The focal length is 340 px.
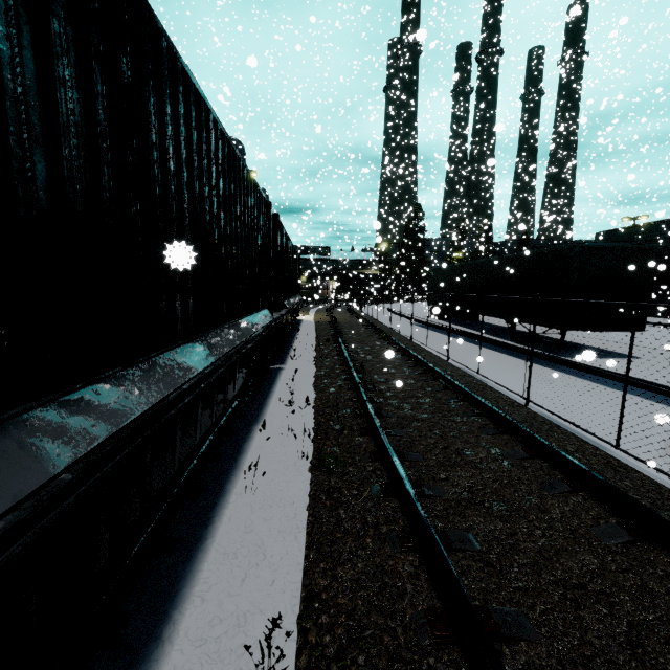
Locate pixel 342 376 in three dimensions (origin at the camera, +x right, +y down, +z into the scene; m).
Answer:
(0.19, 1.01, 8.20)

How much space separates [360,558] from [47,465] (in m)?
2.40

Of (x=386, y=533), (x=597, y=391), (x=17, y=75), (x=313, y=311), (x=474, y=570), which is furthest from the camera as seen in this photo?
(x=313, y=311)

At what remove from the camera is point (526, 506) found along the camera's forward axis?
11.3ft

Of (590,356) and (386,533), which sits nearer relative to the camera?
(386,533)

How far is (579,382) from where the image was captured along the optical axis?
9742mm

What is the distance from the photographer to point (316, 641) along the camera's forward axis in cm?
217

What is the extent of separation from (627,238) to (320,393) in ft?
122

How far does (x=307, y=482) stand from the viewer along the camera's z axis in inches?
155

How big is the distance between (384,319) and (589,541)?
21.6 meters

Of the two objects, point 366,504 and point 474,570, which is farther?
point 366,504

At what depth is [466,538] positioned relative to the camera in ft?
9.69

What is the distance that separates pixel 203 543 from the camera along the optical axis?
282 centimetres

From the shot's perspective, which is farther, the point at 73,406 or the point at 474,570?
the point at 474,570

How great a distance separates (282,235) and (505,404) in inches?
306

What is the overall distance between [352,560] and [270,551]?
70 cm

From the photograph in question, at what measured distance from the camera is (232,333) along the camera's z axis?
4176 millimetres

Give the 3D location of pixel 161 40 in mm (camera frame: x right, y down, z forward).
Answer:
(-1285, -2185, 2484)

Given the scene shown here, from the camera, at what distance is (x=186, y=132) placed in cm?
304

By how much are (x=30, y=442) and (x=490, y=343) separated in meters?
15.8

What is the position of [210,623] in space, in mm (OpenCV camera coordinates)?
(-808, 1878, 2182)

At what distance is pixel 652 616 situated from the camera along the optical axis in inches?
90.4

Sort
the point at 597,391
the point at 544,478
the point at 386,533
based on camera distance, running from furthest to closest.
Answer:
the point at 597,391
the point at 544,478
the point at 386,533
